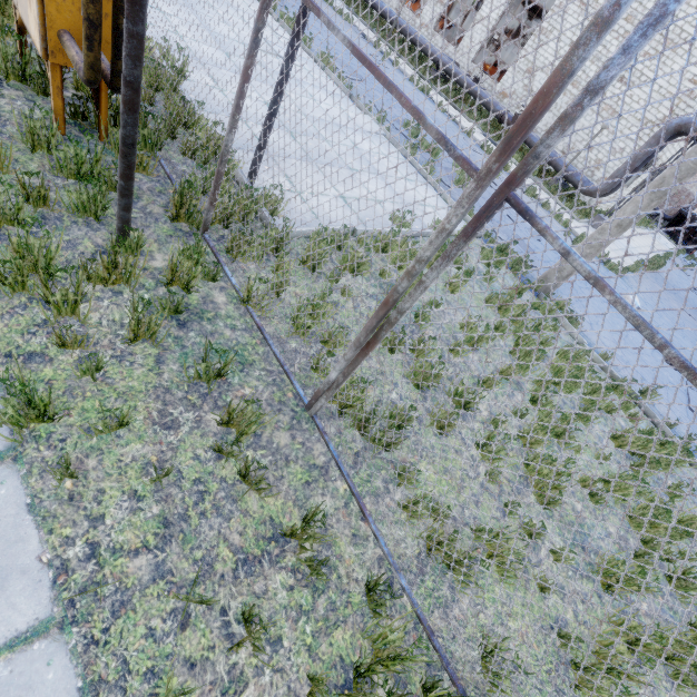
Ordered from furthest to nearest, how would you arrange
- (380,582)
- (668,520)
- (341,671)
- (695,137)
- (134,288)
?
(695,137) → (668,520) → (134,288) → (380,582) → (341,671)

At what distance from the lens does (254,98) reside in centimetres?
730

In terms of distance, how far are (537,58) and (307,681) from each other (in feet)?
103

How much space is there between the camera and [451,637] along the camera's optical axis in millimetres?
2793

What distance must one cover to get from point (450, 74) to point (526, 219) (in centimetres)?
2680

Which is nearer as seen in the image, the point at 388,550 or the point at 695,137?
the point at 388,550

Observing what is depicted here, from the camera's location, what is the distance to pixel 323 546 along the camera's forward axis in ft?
8.98

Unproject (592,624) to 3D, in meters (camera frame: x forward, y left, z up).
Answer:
(3.53, -2.42, -2.73)

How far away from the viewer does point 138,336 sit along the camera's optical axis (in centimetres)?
295

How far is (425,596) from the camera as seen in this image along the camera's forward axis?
2.67m

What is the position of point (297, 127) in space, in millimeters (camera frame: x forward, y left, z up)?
(7494, 1067, 4636)

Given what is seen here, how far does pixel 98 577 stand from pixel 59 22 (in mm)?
4665

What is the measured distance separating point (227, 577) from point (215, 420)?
42.4 inches

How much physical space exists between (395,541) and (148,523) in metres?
1.79

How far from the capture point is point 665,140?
16.4 meters

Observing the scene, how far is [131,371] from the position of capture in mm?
2829

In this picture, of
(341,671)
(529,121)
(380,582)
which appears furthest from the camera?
(380,582)

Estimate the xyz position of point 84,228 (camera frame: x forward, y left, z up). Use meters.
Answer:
(3.42, 2.54, 1.15)

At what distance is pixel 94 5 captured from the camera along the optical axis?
2.71 m

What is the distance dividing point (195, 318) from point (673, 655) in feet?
19.9

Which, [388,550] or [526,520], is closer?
[388,550]

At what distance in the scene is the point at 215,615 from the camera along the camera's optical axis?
86.2 inches

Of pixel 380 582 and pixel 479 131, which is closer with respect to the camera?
pixel 380 582
